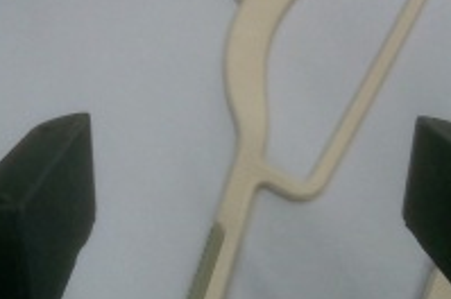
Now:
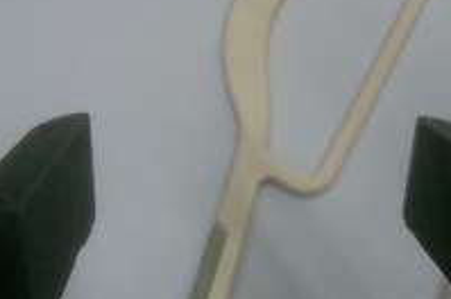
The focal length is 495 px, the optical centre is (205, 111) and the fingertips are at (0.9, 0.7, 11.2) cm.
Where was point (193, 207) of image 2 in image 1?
[192, 208]
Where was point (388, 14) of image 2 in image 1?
[380, 33]
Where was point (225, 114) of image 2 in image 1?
[225, 121]
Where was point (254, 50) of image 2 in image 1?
[254, 63]
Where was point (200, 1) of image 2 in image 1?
[204, 14]
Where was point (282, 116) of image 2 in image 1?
[278, 125]
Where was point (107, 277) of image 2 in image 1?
[111, 271]
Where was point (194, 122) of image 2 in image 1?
[195, 128]
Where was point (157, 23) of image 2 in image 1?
[163, 34]
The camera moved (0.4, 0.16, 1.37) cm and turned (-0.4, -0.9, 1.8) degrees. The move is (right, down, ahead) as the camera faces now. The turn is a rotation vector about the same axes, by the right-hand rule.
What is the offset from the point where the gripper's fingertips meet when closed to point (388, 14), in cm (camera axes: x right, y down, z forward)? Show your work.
Match in image 1: (380, 33)
Lens distortion: small
Corrected for the turn = (380, 33) rotated by (0.4, 0.9, -1.8) degrees = (386, 23)
Parallax in y = 23 − 14 = 9 px, too small to triangulate
Estimated depth ≈ 20.6 cm
Right of the camera = (x − centre x) × depth / focal length = (388 − 205) × 20.6 / 495 = 7.6 cm
Down from the camera = (y − centre y) × depth / focal length = (14 − 111) × 20.6 / 495 = -4.0 cm
From the fingertips = (right, down, depth) − fingertips = (7.6, -4.0, 20.6) − (0.9, 0.7, 11.2) = (6.7, -4.7, 9.4) cm
Between the fingers? no
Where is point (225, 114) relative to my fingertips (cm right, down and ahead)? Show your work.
Match in image 1: (225, 121)
Lens distortion: small
Corrected for the turn = (225, 121) rotated by (0.4, 0.9, -1.8) degrees = (233, 117)
Parallax in x = 233 − 225 = 8 px, too small to triangulate
Estimated depth ≈ 19.1 cm
Right of the camera = (x − centre x) × depth / focal length = (225 − 205) × 19.1 / 495 = 0.8 cm
Down from the camera = (y − centre y) × depth / focal length = (114 − 111) × 19.1 / 495 = 0.1 cm
From the fingertips = (right, down, depth) − fingertips = (0.8, 0.1, 19.1) − (0.9, 0.7, 11.2) = (-0.1, -0.6, 7.9) cm
Between the fingers? no
